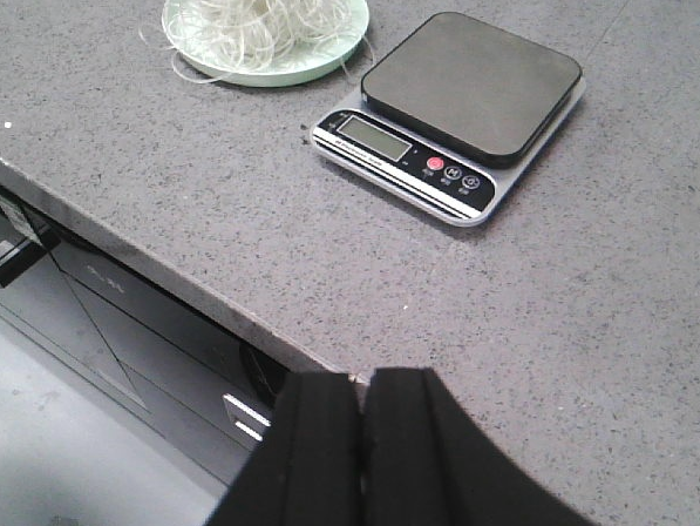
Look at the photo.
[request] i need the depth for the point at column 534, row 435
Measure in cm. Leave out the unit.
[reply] 32.2
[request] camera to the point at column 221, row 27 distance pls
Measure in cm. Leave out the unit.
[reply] 47.7
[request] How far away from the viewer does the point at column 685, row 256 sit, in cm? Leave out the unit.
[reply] 40.0
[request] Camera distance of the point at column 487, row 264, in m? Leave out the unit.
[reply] 0.389
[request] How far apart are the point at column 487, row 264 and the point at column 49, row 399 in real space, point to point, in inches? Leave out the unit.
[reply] 41.7
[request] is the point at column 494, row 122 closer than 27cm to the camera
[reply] No
